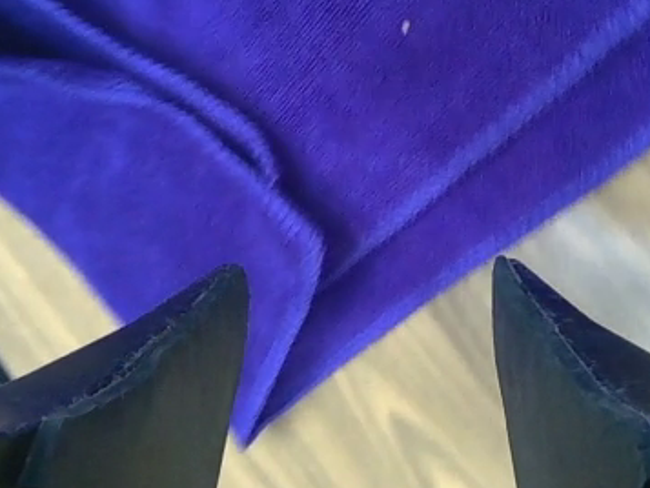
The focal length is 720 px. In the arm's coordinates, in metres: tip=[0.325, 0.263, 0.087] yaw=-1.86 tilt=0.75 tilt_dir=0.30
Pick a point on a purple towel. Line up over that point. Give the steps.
Purple towel: pixel (372, 0)
Where the gripper would land: (459, 214)
Gap right in the image ≈ -0.022 m
Gap up in the image ≈ 0.055 m
Image right, in the arm's axes = (cos(yaw), sin(yaw)) = (cos(-1.86), sin(-1.86)) = (-0.285, -0.958)
Image up, in the arm's axes = (-sin(yaw), cos(yaw)) = (0.958, -0.285)
Move = gap right × image right + gap up × image up = -0.022 × (-0.285, -0.958) + 0.055 × (0.958, -0.285) = (0.059, 0.005) m
New position = tip + move = (0.325, 0.263) + (0.059, 0.005) = (0.384, 0.268) m
Distance to move = √(0.059² + 0.005²) = 0.059 m
Already lined up (within 0.02 m)? 0.059 ≥ 0.02, so no
